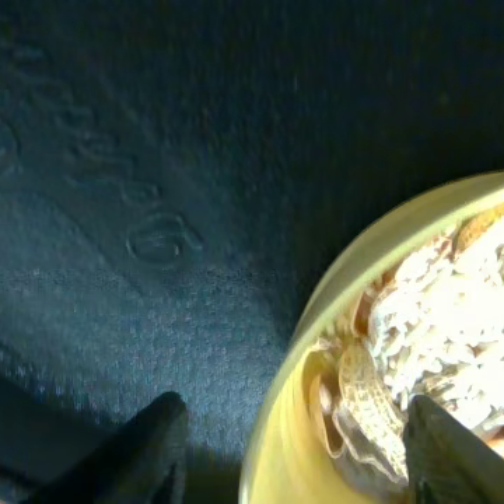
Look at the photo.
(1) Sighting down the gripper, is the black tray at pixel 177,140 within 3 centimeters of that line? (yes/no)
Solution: No
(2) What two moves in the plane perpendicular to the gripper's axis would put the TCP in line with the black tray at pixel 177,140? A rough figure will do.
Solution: 3 centimeters left / 5 centimeters up.
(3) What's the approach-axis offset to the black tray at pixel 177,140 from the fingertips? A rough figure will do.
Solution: Approximately 3 centimeters.
